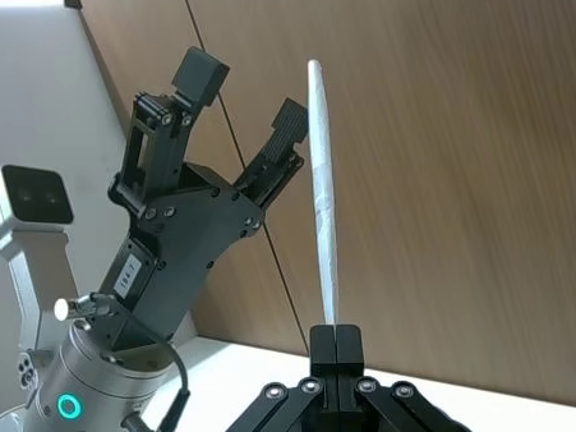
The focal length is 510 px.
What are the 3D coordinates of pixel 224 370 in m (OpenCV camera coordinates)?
(-0.090, 0.218, 0.712)

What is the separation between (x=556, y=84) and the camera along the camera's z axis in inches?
12.30

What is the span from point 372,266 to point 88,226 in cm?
48.7

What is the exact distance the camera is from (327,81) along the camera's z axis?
17.80 inches

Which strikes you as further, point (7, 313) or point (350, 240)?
point (7, 313)

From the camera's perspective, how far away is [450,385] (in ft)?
1.575

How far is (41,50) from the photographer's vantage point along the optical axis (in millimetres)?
757

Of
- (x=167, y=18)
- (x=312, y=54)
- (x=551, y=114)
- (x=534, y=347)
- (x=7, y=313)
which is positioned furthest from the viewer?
(x=7, y=313)

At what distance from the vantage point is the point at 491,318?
1.367 ft

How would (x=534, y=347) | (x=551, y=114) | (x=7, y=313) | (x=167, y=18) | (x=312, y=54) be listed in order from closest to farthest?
(x=551, y=114) → (x=534, y=347) → (x=312, y=54) → (x=167, y=18) → (x=7, y=313)

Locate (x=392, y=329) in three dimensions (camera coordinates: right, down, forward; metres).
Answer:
(0.108, 0.116, 0.514)

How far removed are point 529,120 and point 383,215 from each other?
163mm

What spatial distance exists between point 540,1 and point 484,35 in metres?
0.040

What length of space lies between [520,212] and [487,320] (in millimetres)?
108

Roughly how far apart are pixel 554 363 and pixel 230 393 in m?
0.386

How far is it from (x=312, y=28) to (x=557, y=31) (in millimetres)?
210

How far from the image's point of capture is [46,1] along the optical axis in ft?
2.520

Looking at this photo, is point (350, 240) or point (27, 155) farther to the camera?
point (27, 155)

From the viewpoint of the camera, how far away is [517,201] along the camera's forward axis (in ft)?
1.180

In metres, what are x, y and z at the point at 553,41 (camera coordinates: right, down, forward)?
(0.163, -0.107, 0.305)

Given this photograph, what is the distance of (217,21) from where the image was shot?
1.779 ft

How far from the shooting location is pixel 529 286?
0.379 metres

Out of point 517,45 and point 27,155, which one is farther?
point 27,155
